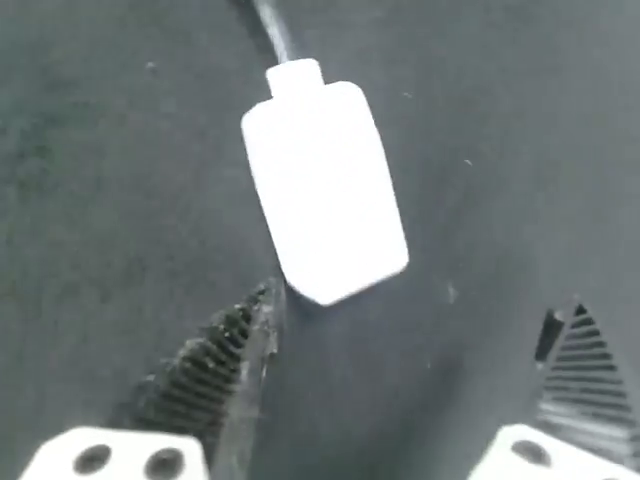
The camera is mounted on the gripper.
### Depth reading at the white corded block at (324, 189)? Roughly is fine.
0.12 m

### please estimate depth for pixel (487, 420)
Roughly is fine.
0.18 m

### Give me the range from the camera to pixel (428, 312). Roughly is fine.
0.16 m

